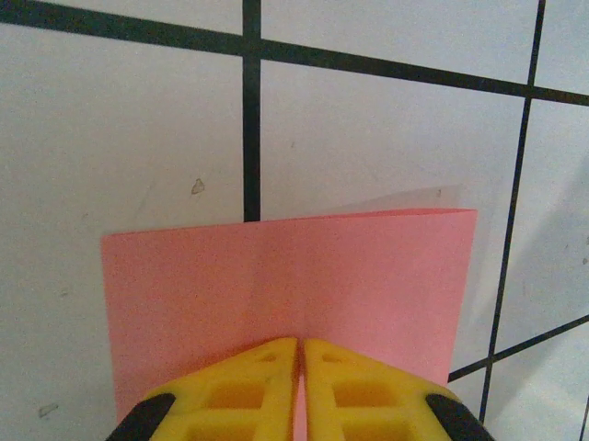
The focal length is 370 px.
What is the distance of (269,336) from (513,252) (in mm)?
101

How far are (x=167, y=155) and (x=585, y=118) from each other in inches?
6.26

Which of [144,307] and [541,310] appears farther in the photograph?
[541,310]

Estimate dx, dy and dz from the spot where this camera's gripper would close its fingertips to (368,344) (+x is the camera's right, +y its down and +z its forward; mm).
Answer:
(20, 0, 9)

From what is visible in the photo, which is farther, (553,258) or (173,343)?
(553,258)

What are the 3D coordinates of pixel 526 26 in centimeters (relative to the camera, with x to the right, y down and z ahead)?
(7.4, -6.2, 11.4)

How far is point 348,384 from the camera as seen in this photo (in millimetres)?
71

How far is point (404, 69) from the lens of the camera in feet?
0.31

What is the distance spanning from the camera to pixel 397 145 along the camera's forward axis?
0.10 meters

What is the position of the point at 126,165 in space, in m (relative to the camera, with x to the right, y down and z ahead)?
(-0.031, -0.010, 0.066)

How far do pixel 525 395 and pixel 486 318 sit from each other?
60mm

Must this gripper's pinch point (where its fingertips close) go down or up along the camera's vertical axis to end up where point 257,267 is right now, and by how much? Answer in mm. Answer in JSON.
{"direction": "up", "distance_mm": 24}

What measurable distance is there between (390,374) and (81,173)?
0.07 metres

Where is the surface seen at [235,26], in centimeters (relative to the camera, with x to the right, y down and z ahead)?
(-1.1, -3.9, 7.1)

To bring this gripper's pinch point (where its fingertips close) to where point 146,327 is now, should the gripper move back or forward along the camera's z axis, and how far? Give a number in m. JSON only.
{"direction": "back", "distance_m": 0.020}

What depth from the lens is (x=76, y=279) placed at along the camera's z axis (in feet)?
0.22

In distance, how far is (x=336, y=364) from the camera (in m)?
0.07

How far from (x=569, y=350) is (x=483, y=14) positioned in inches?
6.40

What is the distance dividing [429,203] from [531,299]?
0.08 metres

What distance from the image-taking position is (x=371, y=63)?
0.09 metres

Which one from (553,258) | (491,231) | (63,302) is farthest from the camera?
(553,258)

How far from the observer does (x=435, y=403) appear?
0.199ft

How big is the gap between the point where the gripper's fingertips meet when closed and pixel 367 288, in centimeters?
2.5

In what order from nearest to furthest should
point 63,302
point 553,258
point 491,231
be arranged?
point 63,302 < point 491,231 < point 553,258

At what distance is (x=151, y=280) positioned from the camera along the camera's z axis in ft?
0.24

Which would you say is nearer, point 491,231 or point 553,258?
point 491,231

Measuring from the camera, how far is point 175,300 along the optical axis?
0.07m
